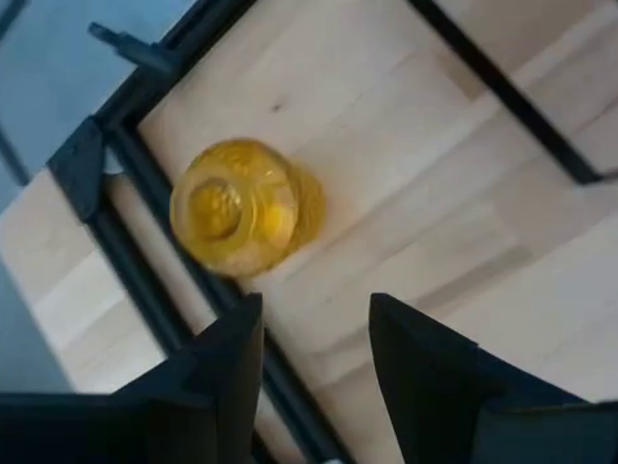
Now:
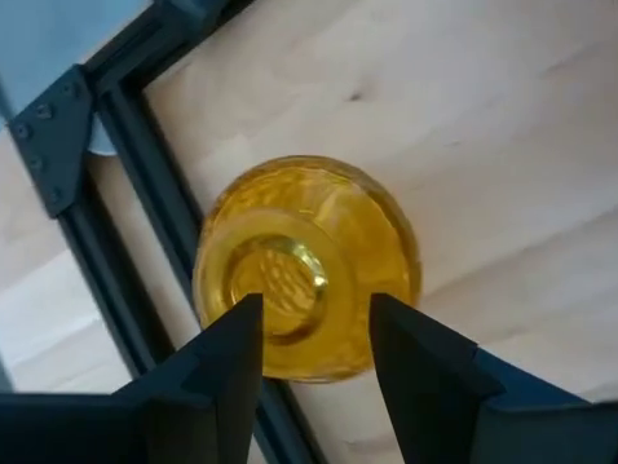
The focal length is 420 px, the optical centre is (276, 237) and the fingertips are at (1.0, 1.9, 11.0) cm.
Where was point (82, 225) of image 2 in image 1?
[103, 227]
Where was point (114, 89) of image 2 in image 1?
[118, 128]
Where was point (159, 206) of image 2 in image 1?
[156, 203]
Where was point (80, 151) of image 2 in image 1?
[98, 174]
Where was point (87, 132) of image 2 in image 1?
[101, 160]
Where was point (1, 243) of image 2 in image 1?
[46, 253]
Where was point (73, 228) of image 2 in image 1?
[97, 230]
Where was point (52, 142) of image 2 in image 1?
[78, 170]
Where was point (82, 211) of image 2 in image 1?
[102, 217]
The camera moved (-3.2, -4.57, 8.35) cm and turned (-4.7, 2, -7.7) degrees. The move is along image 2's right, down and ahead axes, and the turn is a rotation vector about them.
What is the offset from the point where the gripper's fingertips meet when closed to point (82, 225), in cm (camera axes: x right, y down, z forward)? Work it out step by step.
Same point in image 1: (103, 227)
Lens distortion: small
With the camera's turn undone = (103, 227) rotated by (4.7, -2, 7.7) degrees = (90, 167)
Shift in y = 167 - 225 = -58 px
Pixels from centre = 167 - 237 = -70 px
Depth = (focal length * move down - pixels from centre * move ahead) / shift = (420 * (-4.57) - (-70) * 8.35) / (-58) = (-1919.4 - (-584.5)) / (-58) = -1334.9 / (-58) = 23.0 cm
Right of the camera = (x - centre x) * depth / focal length = (82 - 276) * 23.0 / 420 = -10.6 cm
Down from the camera = (y - centre y) * depth / focal length = (225 - 237) * 23.0 / 420 = -0.7 cm
Offset = (right, down, depth) - fingertips = (-10.6, -0.7, 23.0) - (1.0, 1.9, 11.0) = (-11.6, -2.6, 12.0) cm
Between the fingers? no
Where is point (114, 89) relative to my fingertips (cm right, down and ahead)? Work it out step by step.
Same point in image 1: (118, 128)
Lens distortion: small
With the camera's turn undone = (118, 128) rotated by (4.7, -2, 7.7) degrees = (116, 66)
Shift in y = 66 - 89 = -23 px
Pixels from centre = 66 - 237 = -171 px
Depth = (focal length * move down - pixels from centre * move ahead) / shift = (420 * (-4.57) - (-171) * 8.35) / (-23) = (-1919.4 - (-1427.85)) / (-23) = -491.55 / (-23) = 21.4 cm
Right of the camera = (x - centre x) * depth / focal length = (114 - 276) * 21.4 / 420 = -8.3 cm
Down from the camera = (y - centre y) * depth / focal length = (89 - 237) * 21.4 / 420 = -7.5 cm
Offset = (right, down, depth) - fingertips = (-8.3, -7.5, 21.4) - (1.0, 1.9, 11.0) = (-9.3, -9.4, 10.4) cm
Between the fingers? no
